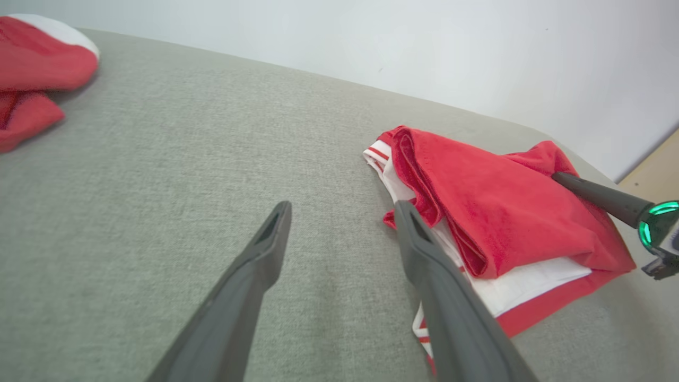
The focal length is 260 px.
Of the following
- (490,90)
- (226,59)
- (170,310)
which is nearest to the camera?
(170,310)

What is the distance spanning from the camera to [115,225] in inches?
5.46

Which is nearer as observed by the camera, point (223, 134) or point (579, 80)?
point (223, 134)

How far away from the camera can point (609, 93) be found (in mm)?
757

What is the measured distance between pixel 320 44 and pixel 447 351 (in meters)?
0.600

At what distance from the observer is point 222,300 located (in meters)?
0.066

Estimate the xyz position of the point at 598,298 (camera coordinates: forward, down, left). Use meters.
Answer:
(0.209, 0.099, -0.226)

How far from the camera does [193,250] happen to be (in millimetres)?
143

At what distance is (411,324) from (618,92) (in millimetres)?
1109

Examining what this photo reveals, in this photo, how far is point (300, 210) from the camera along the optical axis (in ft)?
0.595

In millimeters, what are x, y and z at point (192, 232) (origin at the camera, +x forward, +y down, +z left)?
(149, 28, 82)

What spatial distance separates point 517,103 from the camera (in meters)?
0.742

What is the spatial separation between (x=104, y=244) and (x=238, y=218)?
0.223 ft

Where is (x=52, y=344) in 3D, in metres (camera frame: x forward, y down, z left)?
(0.101, 0.068, 0.119)

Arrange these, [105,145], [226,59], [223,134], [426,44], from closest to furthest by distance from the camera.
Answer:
[105,145] < [223,134] < [226,59] < [426,44]

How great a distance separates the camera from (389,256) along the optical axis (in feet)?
0.588

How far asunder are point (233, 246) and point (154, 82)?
0.192 m

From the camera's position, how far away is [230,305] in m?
0.065

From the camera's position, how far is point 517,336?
165 mm

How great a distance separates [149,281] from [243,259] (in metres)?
0.086

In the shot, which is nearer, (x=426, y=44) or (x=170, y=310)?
(x=170, y=310)

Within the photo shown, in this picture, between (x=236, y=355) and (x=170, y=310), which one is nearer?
(x=236, y=355)

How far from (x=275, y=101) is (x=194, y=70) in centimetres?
9.7
